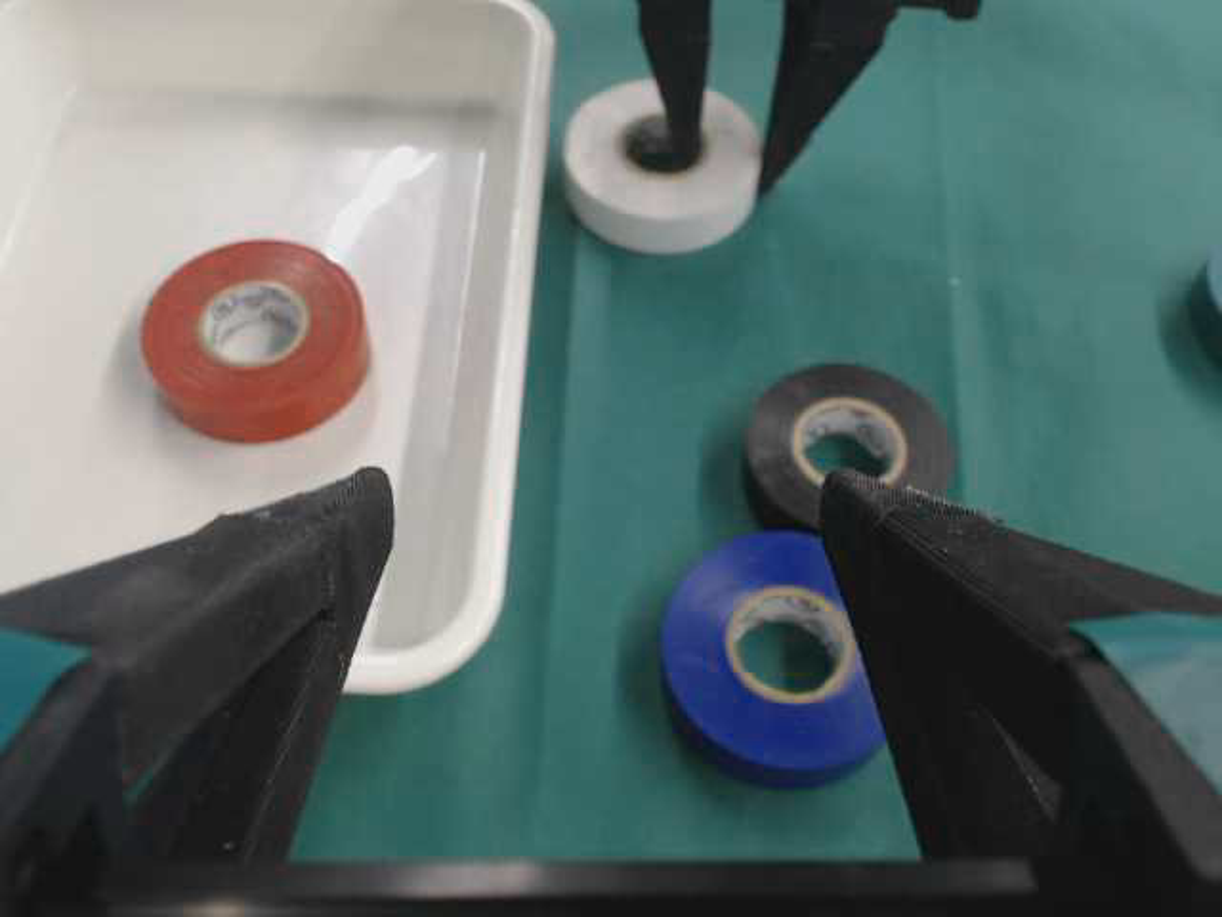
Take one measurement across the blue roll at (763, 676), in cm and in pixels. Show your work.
True span ≈ 7.3 cm
Edges: (723, 547), (798, 785)
Apparent span = √((798 − 723)² + (785 − 547)²) = 250 px
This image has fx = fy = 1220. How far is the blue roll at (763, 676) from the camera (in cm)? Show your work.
Distance = focal length × true span ÷ apparent span = 1220 × 7.3 ÷ 250 = 35.6 cm
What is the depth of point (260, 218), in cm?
46.4
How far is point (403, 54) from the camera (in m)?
0.488
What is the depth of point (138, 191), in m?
0.470
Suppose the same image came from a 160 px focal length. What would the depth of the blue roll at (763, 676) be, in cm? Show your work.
Distance = focal length × true span ÷ apparent span = 160 × 7.3 ÷ 250 = 4.7 cm
